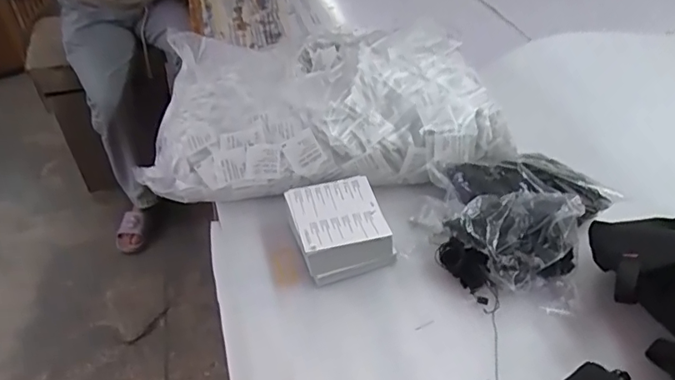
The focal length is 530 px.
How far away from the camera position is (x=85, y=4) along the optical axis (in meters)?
1.47

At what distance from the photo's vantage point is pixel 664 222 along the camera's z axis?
1.815 ft

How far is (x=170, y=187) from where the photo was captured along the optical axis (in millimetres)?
629

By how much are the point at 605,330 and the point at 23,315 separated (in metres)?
1.68

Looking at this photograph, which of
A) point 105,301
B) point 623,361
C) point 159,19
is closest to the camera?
point 623,361

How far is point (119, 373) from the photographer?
54.15 inches

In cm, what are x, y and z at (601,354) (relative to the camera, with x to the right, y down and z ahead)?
(23.7, 14.8, 47.3)

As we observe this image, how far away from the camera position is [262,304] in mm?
524

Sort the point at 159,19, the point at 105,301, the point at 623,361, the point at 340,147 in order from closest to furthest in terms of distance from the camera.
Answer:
the point at 623,361 → the point at 340,147 → the point at 159,19 → the point at 105,301

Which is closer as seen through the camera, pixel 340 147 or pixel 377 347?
pixel 377 347

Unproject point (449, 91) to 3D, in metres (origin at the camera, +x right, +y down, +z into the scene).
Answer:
(0.140, -0.124, 0.658)

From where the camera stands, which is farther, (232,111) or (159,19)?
(159,19)

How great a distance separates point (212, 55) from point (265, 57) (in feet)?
0.34

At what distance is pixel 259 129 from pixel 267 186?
6.8cm

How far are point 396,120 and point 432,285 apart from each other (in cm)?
20.3

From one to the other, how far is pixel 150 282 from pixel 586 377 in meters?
1.58

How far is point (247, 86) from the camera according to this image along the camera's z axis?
672 millimetres

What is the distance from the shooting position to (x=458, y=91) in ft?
2.15

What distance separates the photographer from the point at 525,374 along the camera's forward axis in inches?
18.07

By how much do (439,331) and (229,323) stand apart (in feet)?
0.65

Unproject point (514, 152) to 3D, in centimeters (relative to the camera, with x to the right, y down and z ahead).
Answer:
(21.3, -4.5, 63.4)

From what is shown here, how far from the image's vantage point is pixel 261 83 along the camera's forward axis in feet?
2.23
